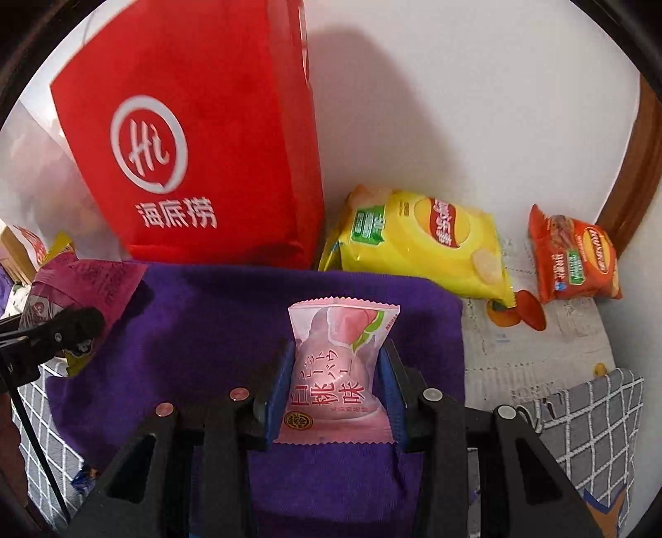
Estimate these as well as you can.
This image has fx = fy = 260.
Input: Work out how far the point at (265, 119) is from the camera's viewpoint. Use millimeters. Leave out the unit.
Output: 115
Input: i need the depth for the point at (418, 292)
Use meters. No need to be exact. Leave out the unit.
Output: 0.19
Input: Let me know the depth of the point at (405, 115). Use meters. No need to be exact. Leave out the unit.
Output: 0.21
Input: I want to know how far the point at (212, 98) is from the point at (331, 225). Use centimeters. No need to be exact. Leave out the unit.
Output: 19
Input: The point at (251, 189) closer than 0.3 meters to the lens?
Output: yes
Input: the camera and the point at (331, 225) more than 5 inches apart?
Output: yes
